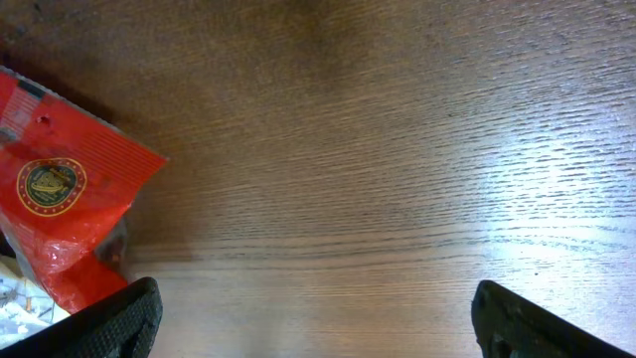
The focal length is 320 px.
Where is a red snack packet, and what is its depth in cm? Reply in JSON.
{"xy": [76, 169], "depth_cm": 14.7}
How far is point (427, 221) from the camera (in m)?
0.170
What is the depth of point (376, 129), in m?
0.147
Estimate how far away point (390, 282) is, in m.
0.202
